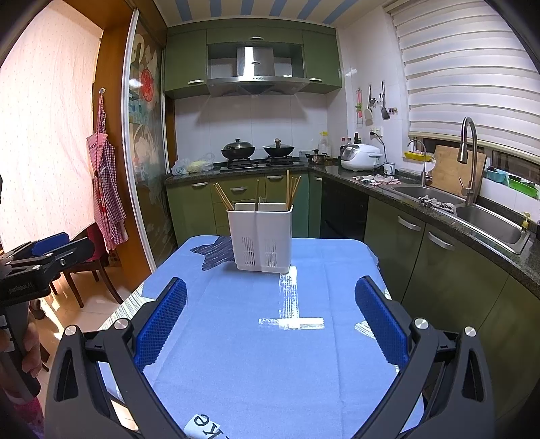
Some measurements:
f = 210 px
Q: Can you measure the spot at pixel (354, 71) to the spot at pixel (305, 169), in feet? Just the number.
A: 4.0
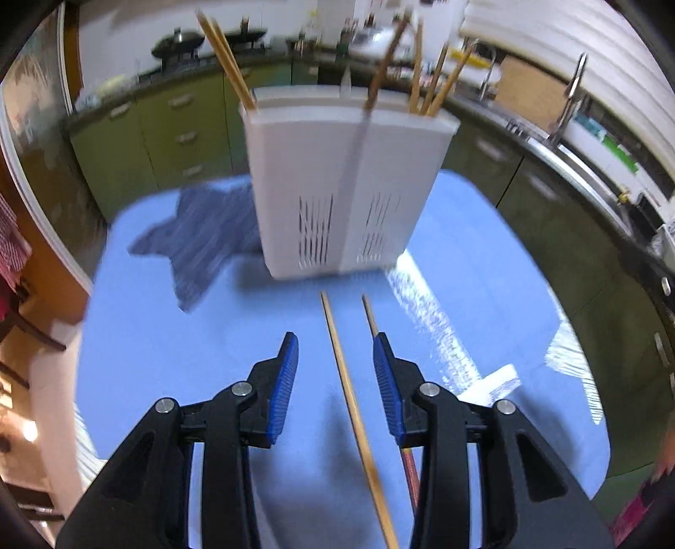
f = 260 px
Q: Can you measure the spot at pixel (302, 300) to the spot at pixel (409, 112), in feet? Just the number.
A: 0.6
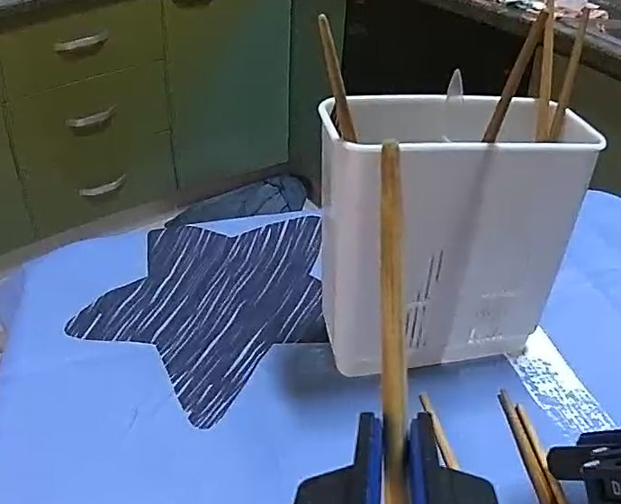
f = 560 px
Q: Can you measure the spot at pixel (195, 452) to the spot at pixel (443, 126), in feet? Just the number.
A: 0.8
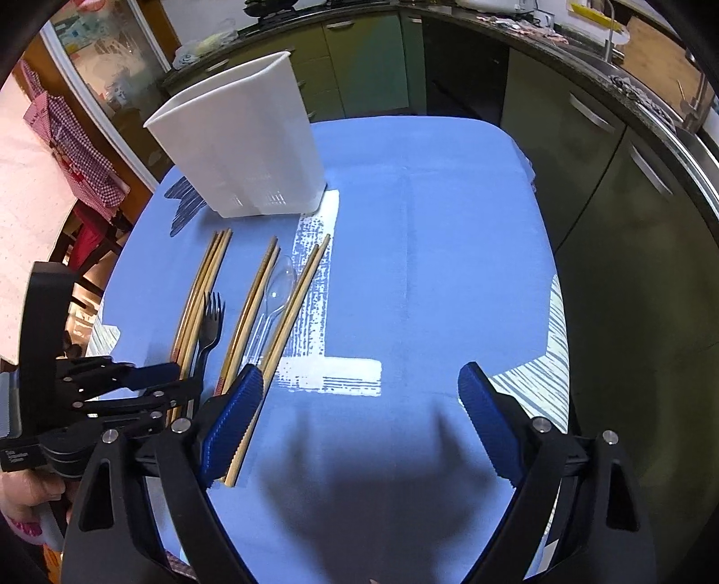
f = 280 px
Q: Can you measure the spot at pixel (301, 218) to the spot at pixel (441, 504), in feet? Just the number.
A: 0.9
